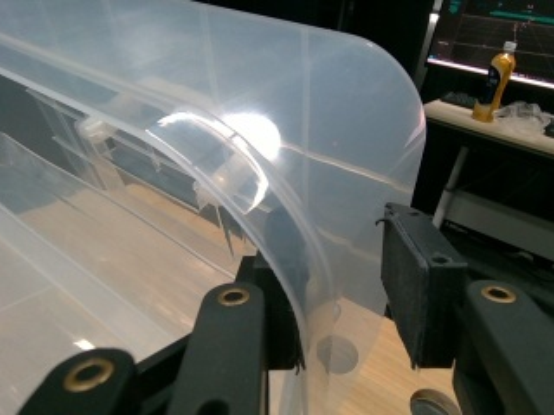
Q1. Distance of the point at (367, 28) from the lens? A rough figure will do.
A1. Around 1.60 metres.

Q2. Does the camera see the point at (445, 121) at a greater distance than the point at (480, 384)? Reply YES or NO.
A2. YES

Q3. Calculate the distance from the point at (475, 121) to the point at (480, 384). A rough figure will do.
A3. Looks like 1.13 metres.

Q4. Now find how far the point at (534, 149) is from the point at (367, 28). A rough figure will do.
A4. It's about 1.00 metres.

